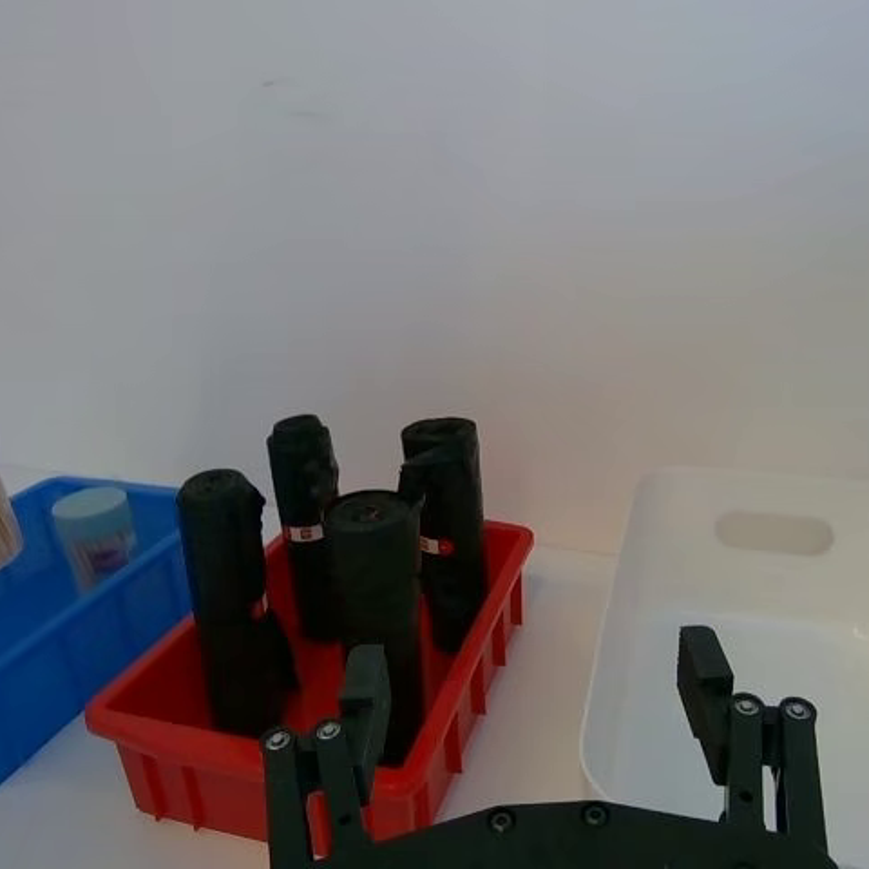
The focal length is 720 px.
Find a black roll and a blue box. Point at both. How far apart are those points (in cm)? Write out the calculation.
Black roll: pixel (440, 448), depth ≈ 43.1 cm
Blue box: pixel (31, 647), depth ≈ 39.7 cm
Offset across the image ≈ 25.3 cm
Depth offset = 43.1 − 39.7 = 3.4 cm
Total distance = √(offset across the image² + depth offset²) = √(25.3² + 3.4²) = 25.5 cm
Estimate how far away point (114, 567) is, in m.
0.54
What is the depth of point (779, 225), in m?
0.48
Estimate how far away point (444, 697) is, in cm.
35.8
